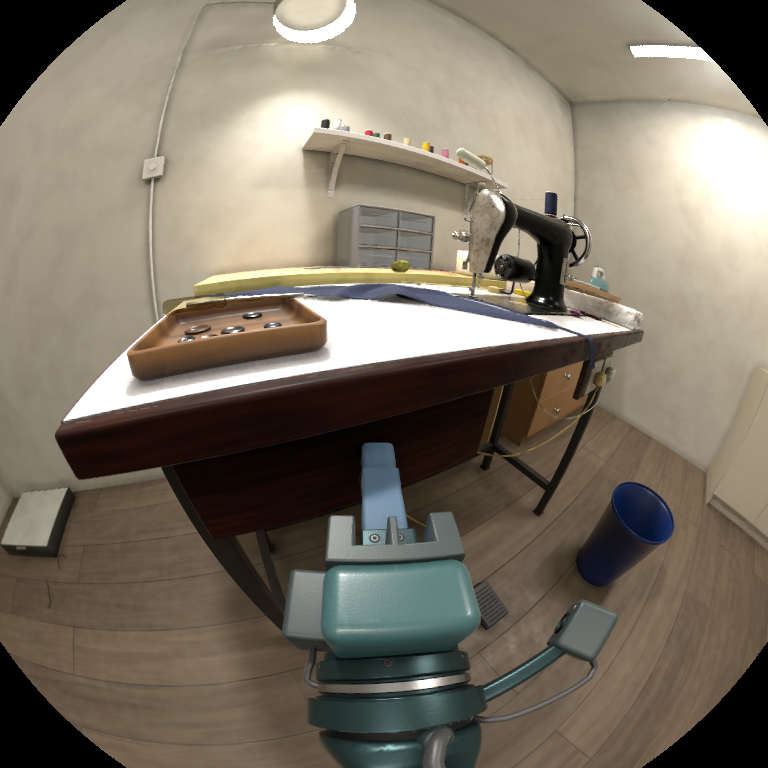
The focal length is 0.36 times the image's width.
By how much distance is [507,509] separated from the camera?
932mm

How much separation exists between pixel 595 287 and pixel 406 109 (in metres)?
1.253

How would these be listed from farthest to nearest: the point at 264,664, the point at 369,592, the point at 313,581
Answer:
1. the point at 264,664
2. the point at 313,581
3. the point at 369,592

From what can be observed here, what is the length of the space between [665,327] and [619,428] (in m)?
0.775

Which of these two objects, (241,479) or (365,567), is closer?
(365,567)

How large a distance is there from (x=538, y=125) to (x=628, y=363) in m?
1.754

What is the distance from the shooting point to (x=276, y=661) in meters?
0.411

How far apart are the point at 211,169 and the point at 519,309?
0.993m

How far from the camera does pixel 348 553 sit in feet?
0.255

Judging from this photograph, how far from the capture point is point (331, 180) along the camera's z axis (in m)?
0.789

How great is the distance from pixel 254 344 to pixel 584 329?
1.400ft

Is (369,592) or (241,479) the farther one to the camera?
(241,479)

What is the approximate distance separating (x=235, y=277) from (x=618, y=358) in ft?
7.408

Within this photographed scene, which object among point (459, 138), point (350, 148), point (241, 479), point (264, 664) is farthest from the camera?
point (459, 138)

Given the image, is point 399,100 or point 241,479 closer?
point 241,479

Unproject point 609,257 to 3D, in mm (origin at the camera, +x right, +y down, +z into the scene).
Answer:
(1621, -909, 1392)

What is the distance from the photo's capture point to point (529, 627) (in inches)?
19.58

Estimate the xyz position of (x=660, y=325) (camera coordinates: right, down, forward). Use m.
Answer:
(1.837, -0.389, 1.168)

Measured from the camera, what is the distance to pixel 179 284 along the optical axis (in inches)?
28.02

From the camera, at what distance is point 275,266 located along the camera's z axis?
2.818 feet

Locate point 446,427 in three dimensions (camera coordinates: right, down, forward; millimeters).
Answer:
(52, 36, 228)

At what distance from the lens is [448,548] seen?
80mm

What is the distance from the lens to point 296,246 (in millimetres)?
863
